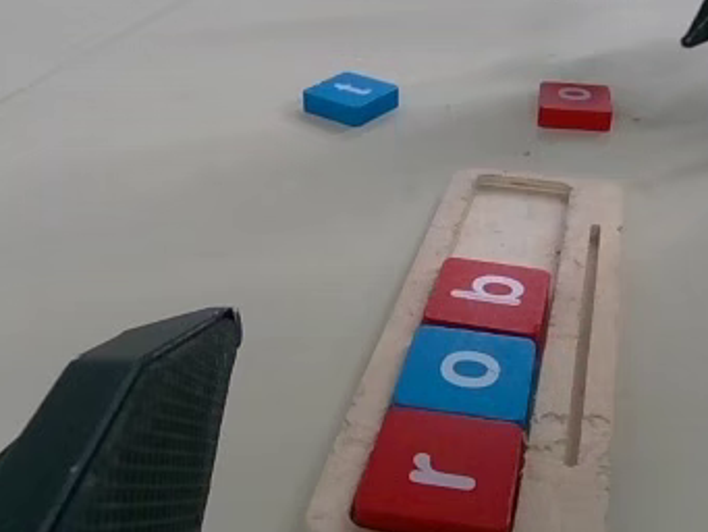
Counting sideways only, which of the blue block at pixel [476, 375] or the narrow groove at pixel [592, 254] sits farther from the right side of the frame?
The blue block.
If this photo were rotated a quarter turn clockwise, would the blue block at pixel [476, 375] end up below or above the narrow groove at pixel [592, 254]?
Above.
Sweeping upward from the bottom border of the picture, would the blue block at pixel [476, 375] be reached before the narrow groove at pixel [592, 254]?
Yes.
If rows were numbered upward starting from the bottom edge, which of the blue block at pixel [476, 375] or the narrow groove at pixel [592, 254] would be in a lower-numbered row?
The blue block.
